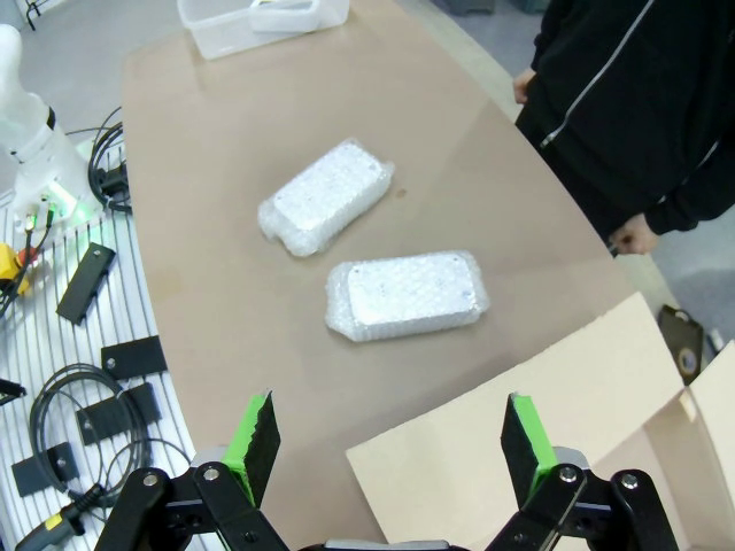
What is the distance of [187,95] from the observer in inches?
24.64

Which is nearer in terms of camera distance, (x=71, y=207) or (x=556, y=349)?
(x=556, y=349)

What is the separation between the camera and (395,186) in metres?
0.557

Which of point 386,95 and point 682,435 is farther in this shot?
point 386,95

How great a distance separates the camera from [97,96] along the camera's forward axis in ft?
5.960

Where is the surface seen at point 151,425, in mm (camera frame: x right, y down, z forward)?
(-326, 211, 545)

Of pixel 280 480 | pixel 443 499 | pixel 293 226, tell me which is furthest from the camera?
pixel 293 226

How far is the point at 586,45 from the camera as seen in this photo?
1.708 feet

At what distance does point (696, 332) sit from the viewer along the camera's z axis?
1.453 meters

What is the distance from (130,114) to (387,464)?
69.0cm

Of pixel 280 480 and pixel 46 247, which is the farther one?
pixel 46 247

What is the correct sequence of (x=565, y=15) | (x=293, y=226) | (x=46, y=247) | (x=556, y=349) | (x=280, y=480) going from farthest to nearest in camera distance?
(x=46, y=247) → (x=565, y=15) → (x=293, y=226) → (x=280, y=480) → (x=556, y=349)

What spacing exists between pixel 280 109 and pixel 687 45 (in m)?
0.617

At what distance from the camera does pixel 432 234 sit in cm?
52.9

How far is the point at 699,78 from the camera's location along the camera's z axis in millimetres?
392

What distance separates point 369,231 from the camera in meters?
0.527

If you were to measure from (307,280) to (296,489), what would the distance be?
24.1 centimetres

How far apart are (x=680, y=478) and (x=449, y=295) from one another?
1.276 feet

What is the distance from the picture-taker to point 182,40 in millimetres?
698

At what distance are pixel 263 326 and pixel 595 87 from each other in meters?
0.600

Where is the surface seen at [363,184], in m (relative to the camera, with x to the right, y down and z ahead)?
(-0.006, -0.122, 0.493)

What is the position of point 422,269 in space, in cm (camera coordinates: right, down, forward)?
(5.8, -1.7, 45.0)

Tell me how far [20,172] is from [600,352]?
94.7cm
